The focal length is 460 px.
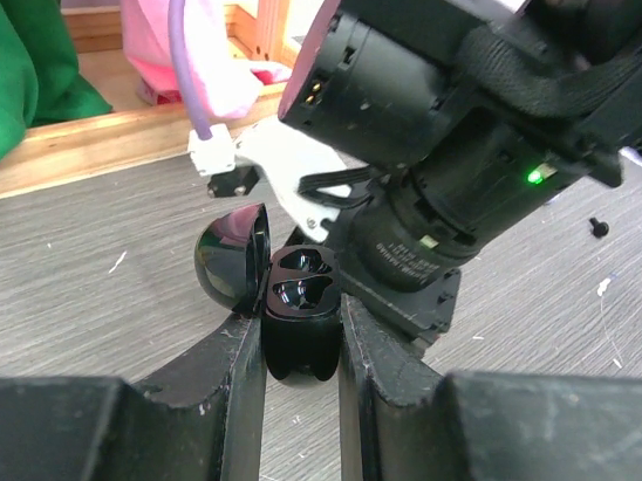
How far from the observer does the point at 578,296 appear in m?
0.437

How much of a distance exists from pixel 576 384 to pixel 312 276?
94mm

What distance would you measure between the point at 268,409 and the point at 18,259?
222mm

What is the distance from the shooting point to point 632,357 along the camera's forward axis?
0.397 metres

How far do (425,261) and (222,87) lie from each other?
0.921 ft

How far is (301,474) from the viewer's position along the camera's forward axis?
275 mm

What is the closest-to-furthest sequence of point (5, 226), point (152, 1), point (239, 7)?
point (152, 1), point (5, 226), point (239, 7)

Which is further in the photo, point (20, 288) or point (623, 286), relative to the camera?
point (623, 286)

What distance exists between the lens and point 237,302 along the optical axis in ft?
0.382

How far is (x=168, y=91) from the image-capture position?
1.391ft

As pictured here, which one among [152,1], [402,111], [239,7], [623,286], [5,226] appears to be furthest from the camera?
[239,7]

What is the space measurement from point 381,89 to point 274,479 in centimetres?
23.0

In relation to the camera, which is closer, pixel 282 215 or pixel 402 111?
pixel 402 111

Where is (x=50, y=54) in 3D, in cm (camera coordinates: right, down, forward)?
(-24.9, -17.1, 41.4)

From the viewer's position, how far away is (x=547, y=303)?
421 mm

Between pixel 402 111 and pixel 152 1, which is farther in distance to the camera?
pixel 152 1

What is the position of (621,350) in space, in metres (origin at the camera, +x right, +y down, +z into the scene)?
(0.260, 0.096, 0.400)

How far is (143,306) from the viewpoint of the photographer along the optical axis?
1.092 feet

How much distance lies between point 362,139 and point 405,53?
0.105ft

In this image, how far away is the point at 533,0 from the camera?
0.178 m

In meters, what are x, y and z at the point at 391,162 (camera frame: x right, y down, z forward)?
(0.027, -0.030, 0.176)

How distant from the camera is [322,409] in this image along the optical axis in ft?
1.008

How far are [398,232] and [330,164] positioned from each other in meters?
0.060
